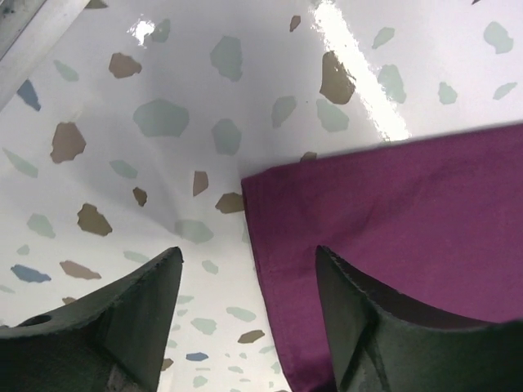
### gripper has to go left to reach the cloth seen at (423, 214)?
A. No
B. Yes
A

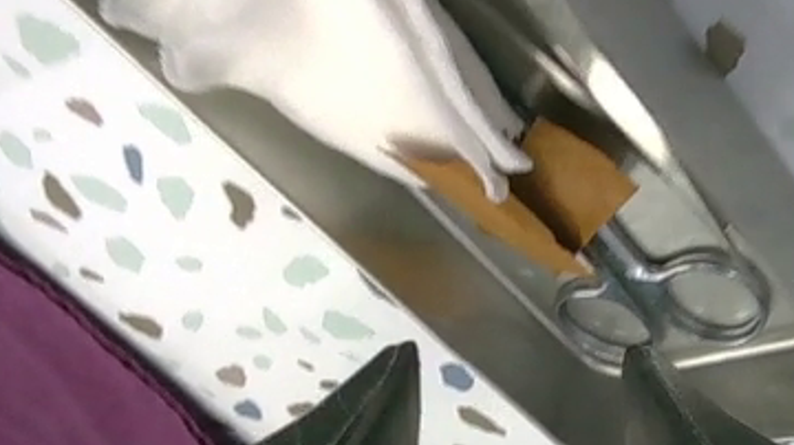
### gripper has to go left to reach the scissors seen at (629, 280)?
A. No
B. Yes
A

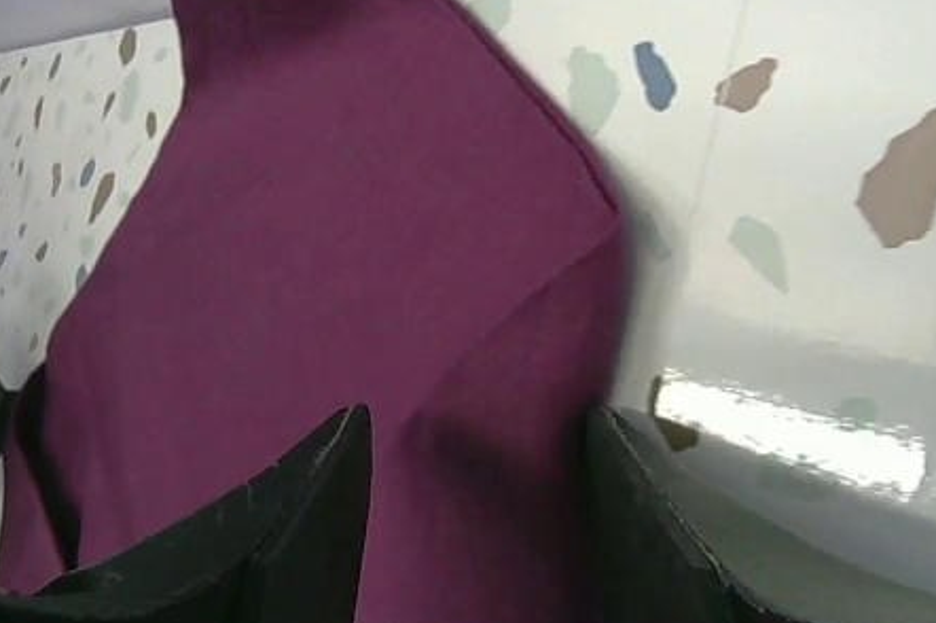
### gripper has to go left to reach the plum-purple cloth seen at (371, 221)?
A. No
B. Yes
B

